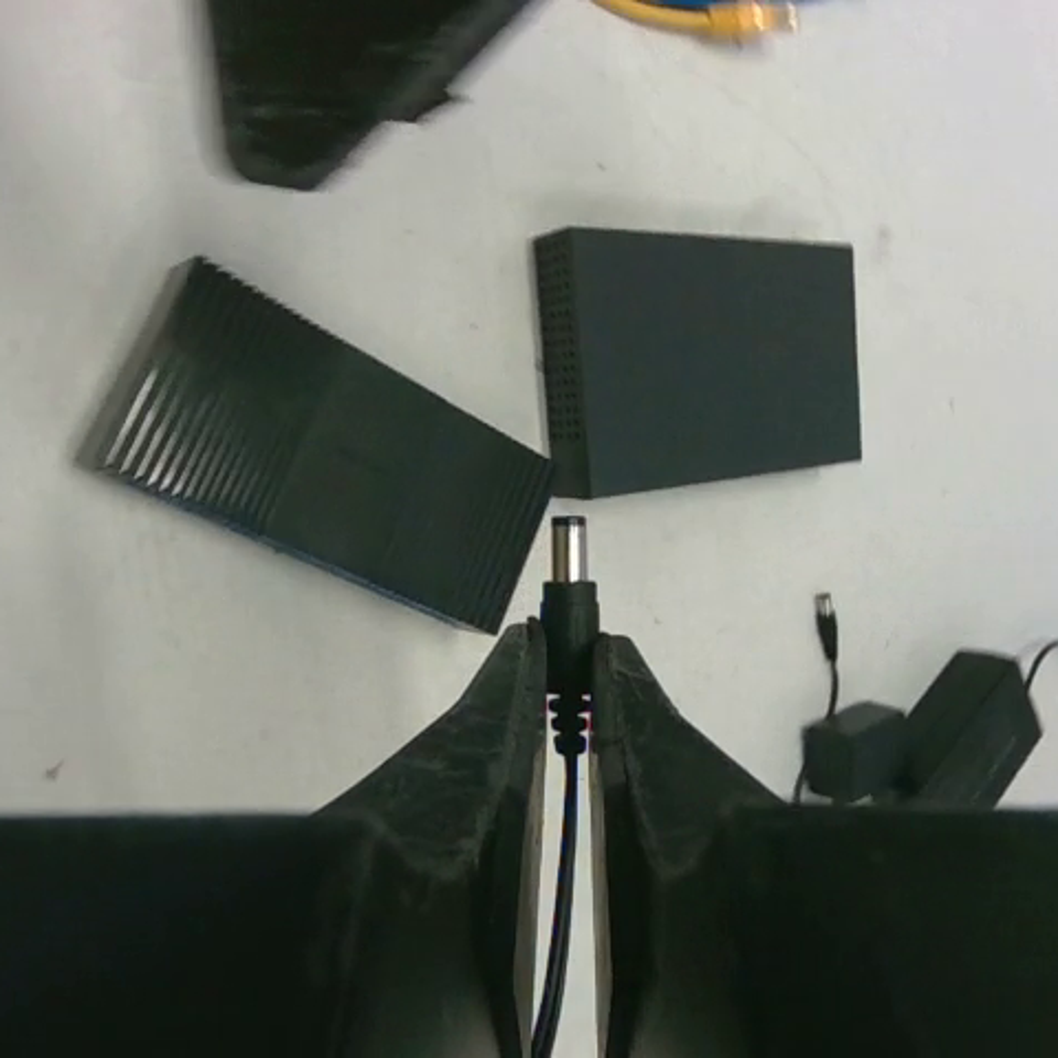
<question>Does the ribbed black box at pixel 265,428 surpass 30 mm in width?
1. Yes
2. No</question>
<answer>1. Yes</answer>
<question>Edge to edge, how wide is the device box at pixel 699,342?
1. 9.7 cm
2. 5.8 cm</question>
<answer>1. 9.7 cm</answer>
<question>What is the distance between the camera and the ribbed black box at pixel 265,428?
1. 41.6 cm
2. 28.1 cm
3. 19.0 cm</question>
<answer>2. 28.1 cm</answer>
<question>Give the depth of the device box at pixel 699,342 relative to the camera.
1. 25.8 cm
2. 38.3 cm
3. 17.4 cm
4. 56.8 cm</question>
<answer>2. 38.3 cm</answer>
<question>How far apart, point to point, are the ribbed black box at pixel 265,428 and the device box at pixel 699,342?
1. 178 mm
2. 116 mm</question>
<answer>1. 178 mm</answer>
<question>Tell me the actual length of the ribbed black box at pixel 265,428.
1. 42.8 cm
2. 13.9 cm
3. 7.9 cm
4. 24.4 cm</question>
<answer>2. 13.9 cm</answer>
